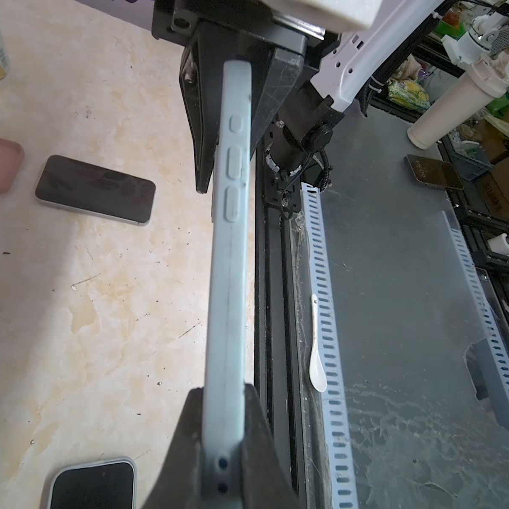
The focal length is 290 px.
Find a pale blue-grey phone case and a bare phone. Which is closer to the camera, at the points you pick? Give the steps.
Pale blue-grey phone case: at (230, 264), depth ~ 8.1 cm
Bare phone: at (93, 189), depth ~ 39.3 cm
Depths: 8.1 < 39.3
Closer: pale blue-grey phone case
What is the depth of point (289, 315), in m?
0.414
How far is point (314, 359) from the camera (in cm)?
38.4
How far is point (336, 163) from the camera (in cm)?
60.4
